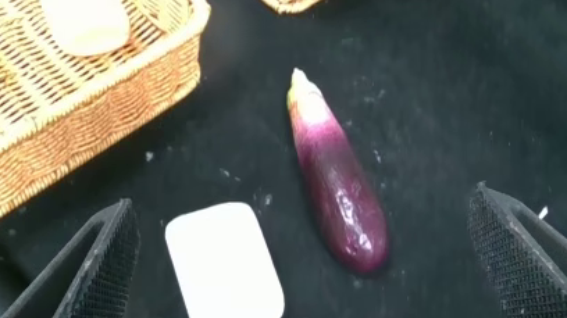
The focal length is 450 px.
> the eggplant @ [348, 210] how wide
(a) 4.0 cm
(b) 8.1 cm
a
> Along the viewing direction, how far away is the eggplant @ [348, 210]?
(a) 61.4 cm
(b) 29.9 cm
b
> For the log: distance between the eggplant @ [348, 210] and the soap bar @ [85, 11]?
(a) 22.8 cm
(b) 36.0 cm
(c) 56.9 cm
a
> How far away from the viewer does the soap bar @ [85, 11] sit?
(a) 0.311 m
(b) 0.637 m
a
